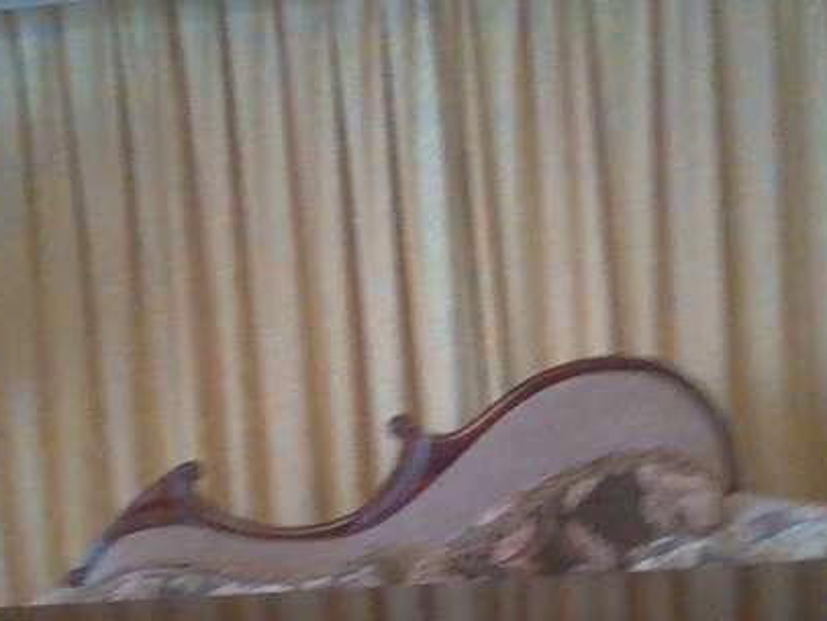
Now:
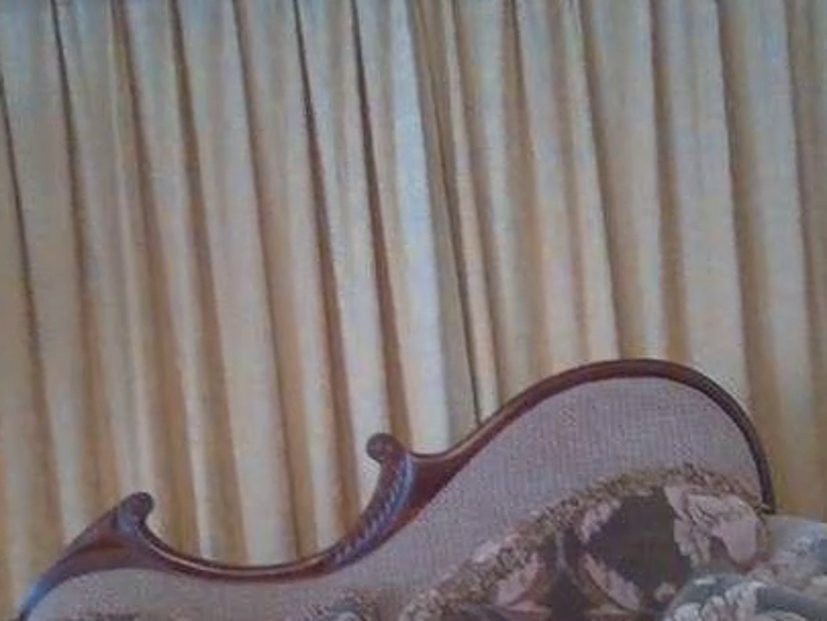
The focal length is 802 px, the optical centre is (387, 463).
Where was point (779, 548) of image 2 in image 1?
[737, 519]
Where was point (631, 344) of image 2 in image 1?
[625, 339]
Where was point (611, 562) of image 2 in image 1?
[592, 527]
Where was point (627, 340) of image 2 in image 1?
[622, 335]
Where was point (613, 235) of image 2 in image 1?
[611, 241]
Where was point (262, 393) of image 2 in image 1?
[294, 376]
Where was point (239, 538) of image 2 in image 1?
[274, 502]
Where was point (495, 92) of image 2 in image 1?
[508, 110]
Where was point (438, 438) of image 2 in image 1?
[449, 419]
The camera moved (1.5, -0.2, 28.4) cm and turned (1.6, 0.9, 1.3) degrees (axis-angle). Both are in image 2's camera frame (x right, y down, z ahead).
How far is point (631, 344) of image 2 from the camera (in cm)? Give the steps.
Match in image 1: (625, 339)
Lens distortion: small
With the camera's turn undone = (625, 339) rotated by (-1.6, -0.9, -1.3) degrees = (608, 357)
Disparity in x = 608 - 631 = -23 px
Pixels from centre = 608 - 387 = 221 px
Depth = (focal length × move right - pixels from centre × move ahead) / disparity = (802 × 1.5 - 221 × 28.4) / (-23) = (1203 - 6276.4) / (-23) = -5073.4 / (-23) = 220.6 cm
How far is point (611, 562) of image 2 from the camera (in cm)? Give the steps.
Match in image 1: (592, 527)
Lens distortion: small
With the camera's turn undone = (592, 527) rotated by (-1.6, -0.9, -1.3) degrees = (581, 545)
Disparity in x = 581 - 611 = -30 px
Pixels from centre = 581 - 387 = 194 px
Depth = (focal length × move right - pixels from centre × move ahead) / disparity = (802 × 1.5 - 194 × 28.4) / (-30) = (1203 - 5509.6) / (-30) = -4306.6 / (-30) = 143.6 cm
